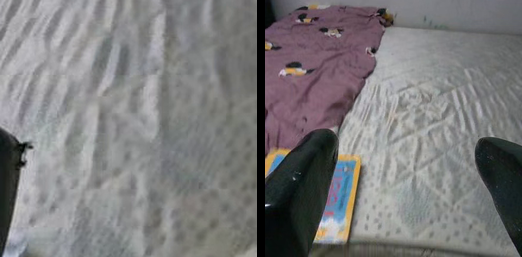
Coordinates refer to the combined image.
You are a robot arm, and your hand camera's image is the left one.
> Find the depth of the surface at column 204, row 116. I need it in centimeters.
52.5 cm.
> Which is closest to the camera between the surface at column 73, row 118 and the surface at column 11, row 181?
The surface at column 11, row 181.
> Tell me the distance from the camera to the surface at column 77, row 164. I need it in centimeters.
46.7 cm.
> The surface at column 31, row 36 vs the surface at column 129, row 222: is the first one nearer the camera? True or false?
False.
> What's the depth to the surface at column 218, row 127 in centimeters?
51.1 cm.
